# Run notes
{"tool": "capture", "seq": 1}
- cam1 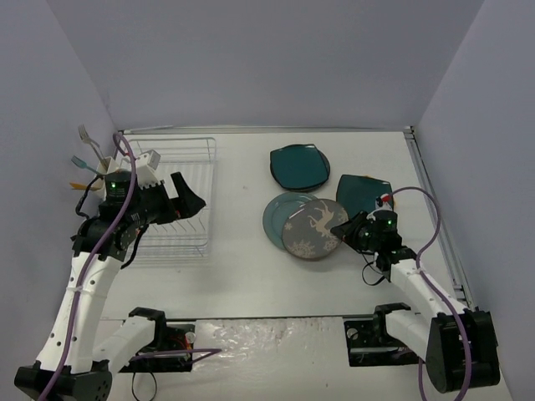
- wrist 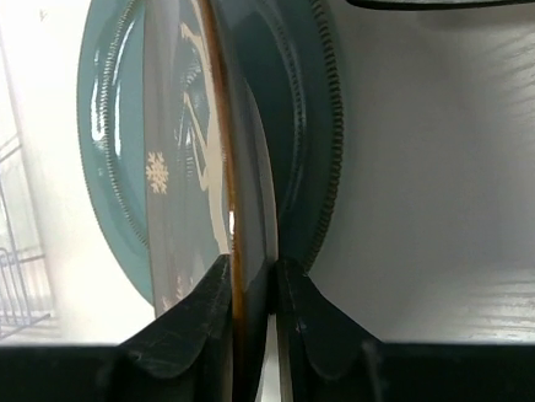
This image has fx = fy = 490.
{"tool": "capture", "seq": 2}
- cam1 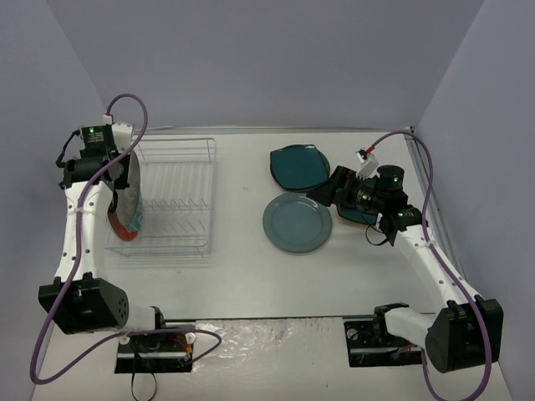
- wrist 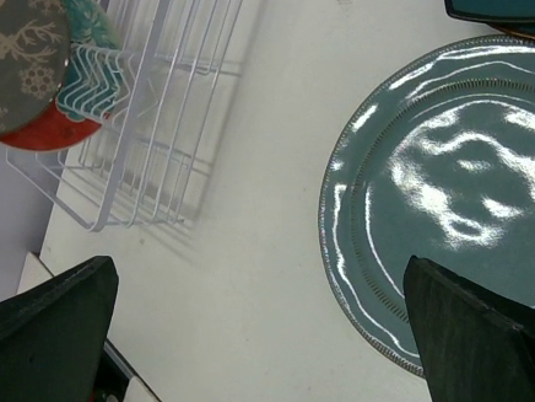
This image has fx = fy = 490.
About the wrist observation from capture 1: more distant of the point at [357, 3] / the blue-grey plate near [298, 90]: blue-grey plate near [298, 90]
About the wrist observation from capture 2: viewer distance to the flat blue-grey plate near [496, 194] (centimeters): 29.9
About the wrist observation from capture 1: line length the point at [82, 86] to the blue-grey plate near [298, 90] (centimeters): 17.7
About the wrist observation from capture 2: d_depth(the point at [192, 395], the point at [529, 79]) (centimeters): 19.6
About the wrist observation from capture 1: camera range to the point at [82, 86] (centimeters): 30.7
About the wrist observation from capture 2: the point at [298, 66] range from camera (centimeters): 44.5
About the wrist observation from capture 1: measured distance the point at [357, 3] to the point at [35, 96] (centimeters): 36.1
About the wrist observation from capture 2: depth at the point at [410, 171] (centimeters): 34.2
